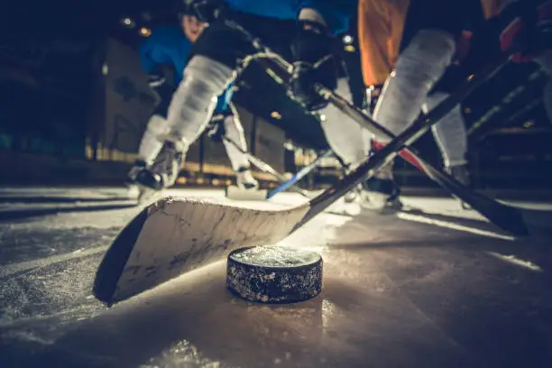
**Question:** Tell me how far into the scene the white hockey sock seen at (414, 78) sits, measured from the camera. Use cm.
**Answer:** 118.5

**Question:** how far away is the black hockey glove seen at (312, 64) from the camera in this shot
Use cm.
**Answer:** 126.2

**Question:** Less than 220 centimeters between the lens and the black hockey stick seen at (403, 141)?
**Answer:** yes

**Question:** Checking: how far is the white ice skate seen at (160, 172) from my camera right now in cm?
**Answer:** 142.0

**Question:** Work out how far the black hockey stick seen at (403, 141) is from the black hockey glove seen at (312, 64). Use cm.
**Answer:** 46.5

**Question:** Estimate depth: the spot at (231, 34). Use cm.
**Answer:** 139.4

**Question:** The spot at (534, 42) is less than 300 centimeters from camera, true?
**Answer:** yes

